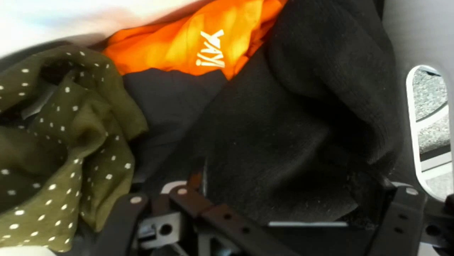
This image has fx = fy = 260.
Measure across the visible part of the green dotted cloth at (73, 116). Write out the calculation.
Real size ≈ 15.7 cm
Edges: (73, 45), (73, 236)
Size in the image = 236 - 45 = 191 px
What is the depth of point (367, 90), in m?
0.161
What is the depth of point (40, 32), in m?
0.176
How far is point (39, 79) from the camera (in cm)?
20.5
